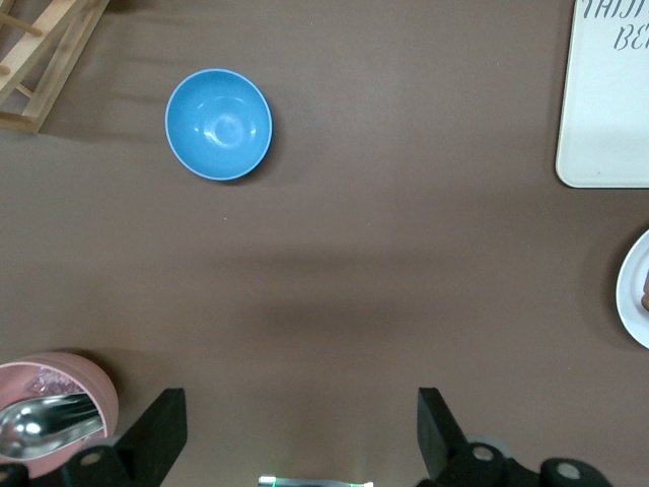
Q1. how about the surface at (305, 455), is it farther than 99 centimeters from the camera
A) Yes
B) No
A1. B

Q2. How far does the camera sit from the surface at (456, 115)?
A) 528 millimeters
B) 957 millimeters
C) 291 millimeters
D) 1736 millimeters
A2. A

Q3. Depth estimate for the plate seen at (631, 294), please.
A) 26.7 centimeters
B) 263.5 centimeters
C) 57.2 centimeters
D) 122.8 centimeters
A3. C

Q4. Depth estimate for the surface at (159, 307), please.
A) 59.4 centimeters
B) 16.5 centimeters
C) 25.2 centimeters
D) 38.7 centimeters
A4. A

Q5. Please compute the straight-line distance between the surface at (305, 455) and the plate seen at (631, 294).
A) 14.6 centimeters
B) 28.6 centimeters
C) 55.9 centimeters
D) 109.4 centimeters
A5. C

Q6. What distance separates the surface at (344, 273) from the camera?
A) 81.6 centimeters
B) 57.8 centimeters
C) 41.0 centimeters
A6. B

